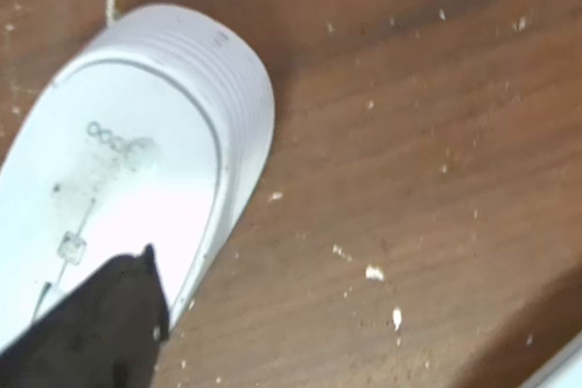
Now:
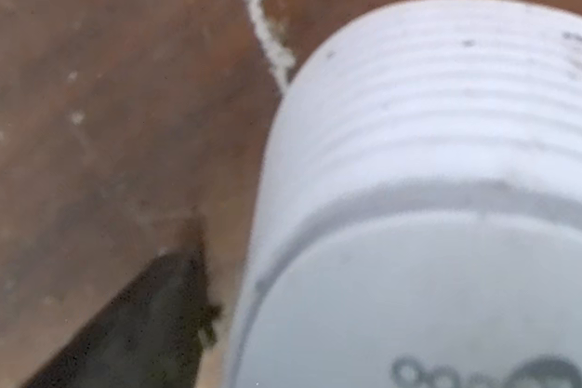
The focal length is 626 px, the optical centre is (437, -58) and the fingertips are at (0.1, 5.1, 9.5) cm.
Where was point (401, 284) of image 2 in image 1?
[105, 90]
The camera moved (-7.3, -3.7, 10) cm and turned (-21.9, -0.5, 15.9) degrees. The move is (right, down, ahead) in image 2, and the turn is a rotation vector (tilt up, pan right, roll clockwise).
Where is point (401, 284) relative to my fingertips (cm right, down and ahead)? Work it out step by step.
Match in image 1: (105, 90)
Lens distortion: small
Corrected for the turn = (105, 90) rotated by (21.9, 0.5, -15.9) degrees = (144, -69)
Shift in y = -69 - 284 = -353 px
Pixels from centre = -69 - (-58) = -11 px
Depth = (focal length × move down - pixels from centre × move ahead) / shift = (626 × (-3.7) - (-11) × 10) / (-353) = (-2316.2 - (-110)) / (-353) = -2206.2 / (-353) = 6.2 cm
Right of the camera ≈ -0.4 cm
Down from the camera ≈ 3.2 cm
Offset = (right, down, depth) - fingertips = (-0.4, 3.2, 6.2) - (0.1, 5.1, 9.5) = (-0.5, -1.9, -3.3) cm
Would closing now pinch that exact spot? no
